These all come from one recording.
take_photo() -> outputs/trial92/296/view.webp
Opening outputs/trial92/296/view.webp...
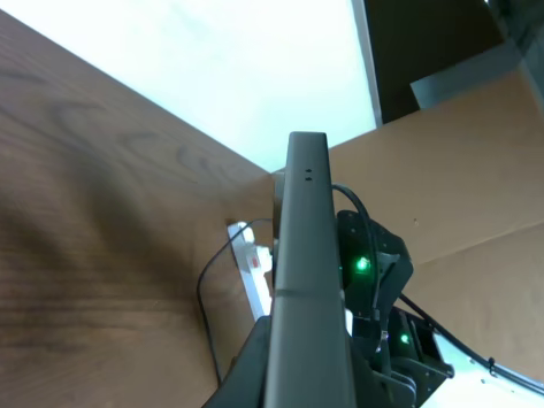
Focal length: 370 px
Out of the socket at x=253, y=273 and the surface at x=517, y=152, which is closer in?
The socket at x=253, y=273.

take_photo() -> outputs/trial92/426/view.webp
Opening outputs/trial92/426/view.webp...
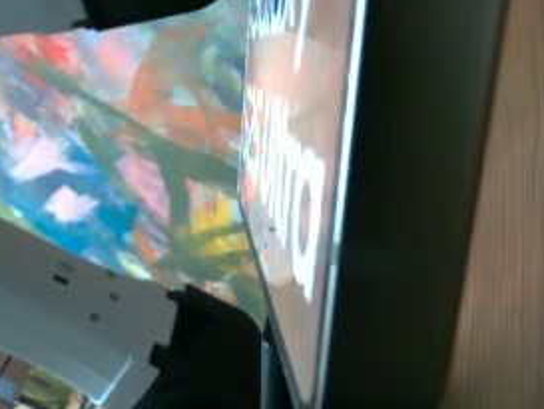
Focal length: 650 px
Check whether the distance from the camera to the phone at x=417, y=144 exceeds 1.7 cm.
Yes.

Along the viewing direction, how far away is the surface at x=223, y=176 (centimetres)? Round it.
~116 cm.

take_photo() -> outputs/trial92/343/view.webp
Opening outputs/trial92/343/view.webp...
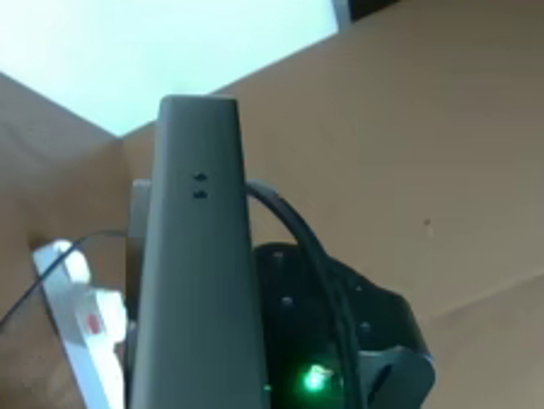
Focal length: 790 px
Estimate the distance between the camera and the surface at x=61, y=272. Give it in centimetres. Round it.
~71 cm.

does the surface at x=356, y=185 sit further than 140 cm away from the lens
No.

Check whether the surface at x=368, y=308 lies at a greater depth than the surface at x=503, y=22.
No.

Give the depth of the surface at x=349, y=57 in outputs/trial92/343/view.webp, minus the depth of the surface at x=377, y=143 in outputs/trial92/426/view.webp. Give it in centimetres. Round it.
104 cm.

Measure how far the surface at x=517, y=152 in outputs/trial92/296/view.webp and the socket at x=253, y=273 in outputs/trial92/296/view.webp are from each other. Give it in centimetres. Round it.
~74 cm.

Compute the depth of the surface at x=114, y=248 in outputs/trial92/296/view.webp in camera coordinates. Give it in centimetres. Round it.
~44 cm.

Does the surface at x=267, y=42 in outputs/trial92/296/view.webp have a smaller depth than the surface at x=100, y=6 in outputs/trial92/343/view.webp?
Yes.

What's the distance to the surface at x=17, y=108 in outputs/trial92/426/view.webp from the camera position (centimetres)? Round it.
~115 cm.

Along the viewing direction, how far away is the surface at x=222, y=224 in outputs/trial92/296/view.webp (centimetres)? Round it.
~72 cm.

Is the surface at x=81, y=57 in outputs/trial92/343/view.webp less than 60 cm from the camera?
No.

